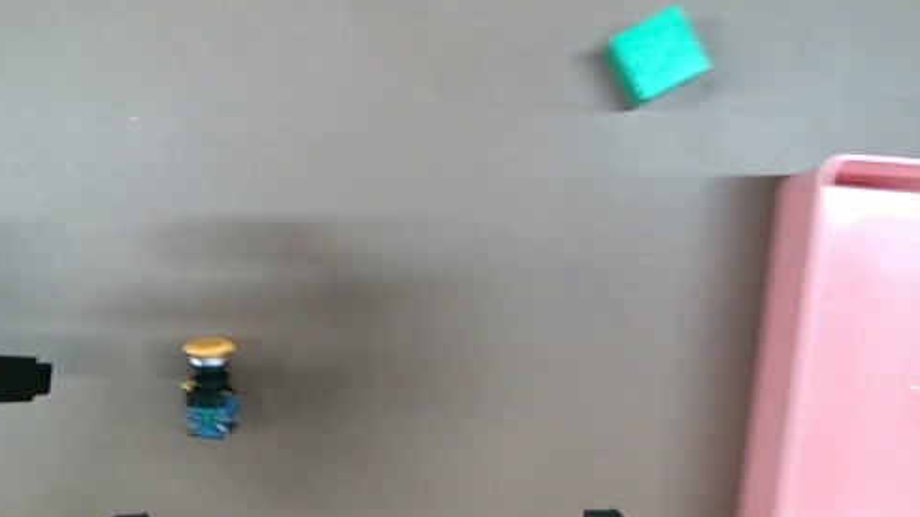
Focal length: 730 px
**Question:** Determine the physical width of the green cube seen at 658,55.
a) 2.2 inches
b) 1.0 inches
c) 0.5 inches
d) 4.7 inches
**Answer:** a

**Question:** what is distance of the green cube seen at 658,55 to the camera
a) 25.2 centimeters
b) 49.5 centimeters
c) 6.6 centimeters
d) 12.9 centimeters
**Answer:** b

